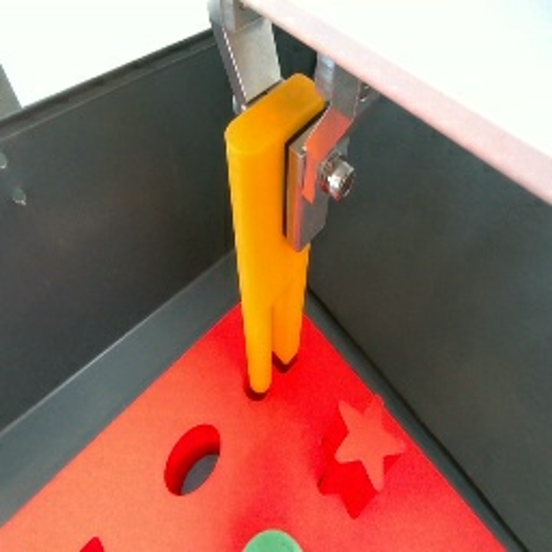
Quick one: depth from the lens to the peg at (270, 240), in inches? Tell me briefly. From the lens, the peg at (270, 240) is about 5.8in away.
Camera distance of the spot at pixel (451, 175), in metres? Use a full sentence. The camera is separated from the spot at pixel (451, 175) by 0.255m.
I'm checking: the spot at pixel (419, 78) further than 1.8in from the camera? yes
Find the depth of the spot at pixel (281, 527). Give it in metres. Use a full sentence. The z-distance from the camera to the spot at pixel (281, 527) is 0.191m.
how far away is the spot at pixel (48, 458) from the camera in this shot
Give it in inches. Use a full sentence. Relative to the camera, the spot at pixel (48, 458) sits at a depth of 9.8in.
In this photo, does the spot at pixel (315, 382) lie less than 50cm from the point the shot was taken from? yes
